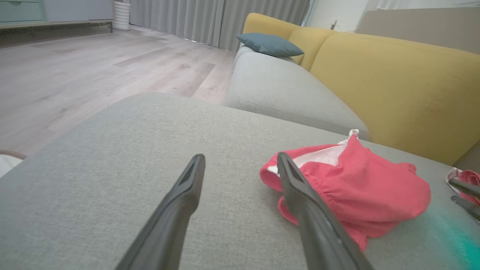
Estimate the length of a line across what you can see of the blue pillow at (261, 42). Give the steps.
Physical size ≈ 64.6 cm
Edge pixels: (238, 36), (303, 53)
Size in pixels = sqrt((303 - 238)^2 + (53 - 36)^2) = 67 px
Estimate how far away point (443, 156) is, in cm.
63.8
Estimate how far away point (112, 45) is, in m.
1.917
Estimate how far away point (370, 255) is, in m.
0.203
